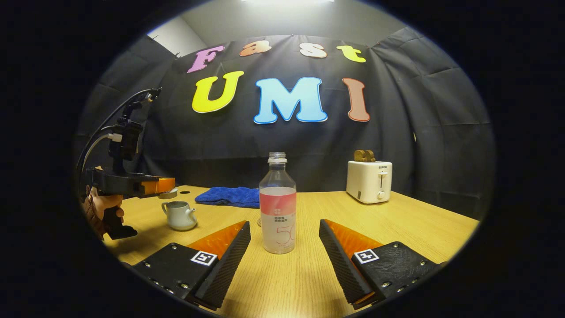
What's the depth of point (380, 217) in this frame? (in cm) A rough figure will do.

About 30 cm.

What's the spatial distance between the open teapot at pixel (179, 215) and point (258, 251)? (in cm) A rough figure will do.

About 20 cm.

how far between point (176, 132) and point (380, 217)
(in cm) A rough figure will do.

About 105 cm.

